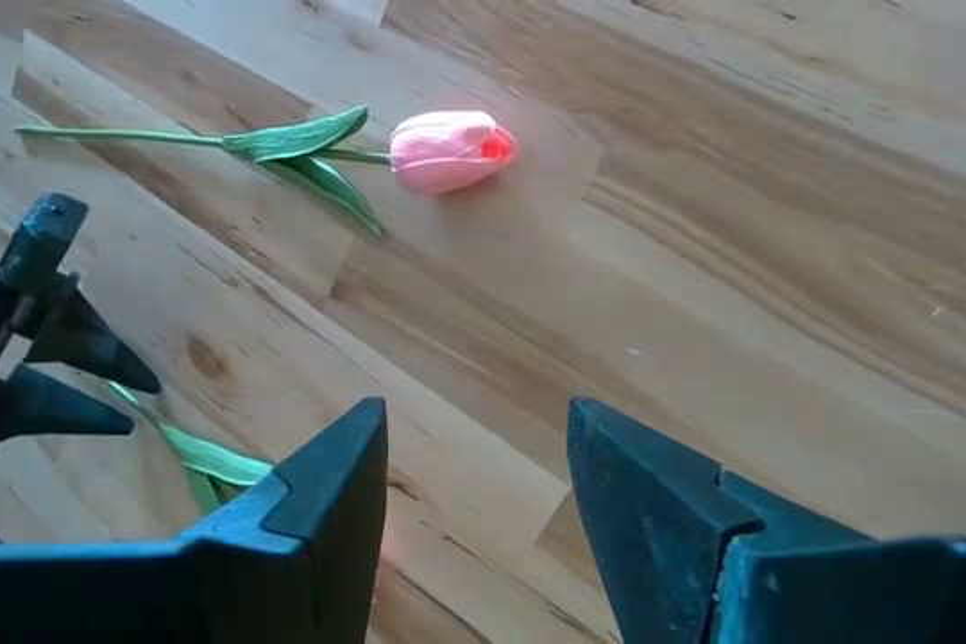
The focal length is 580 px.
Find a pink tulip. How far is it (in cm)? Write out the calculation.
Pixel: (451, 149)
Opposite edges: (389, 152), (516, 152)
Size in the image = 516 - 389 = 127 px
Actual size ≈ 5.1 cm
Distance = focal length * actual size / size in the image = 580 * 5.1 / 127 = 23.3 cm
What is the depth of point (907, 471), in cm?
19.3
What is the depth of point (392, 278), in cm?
27.0
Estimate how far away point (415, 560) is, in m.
0.283
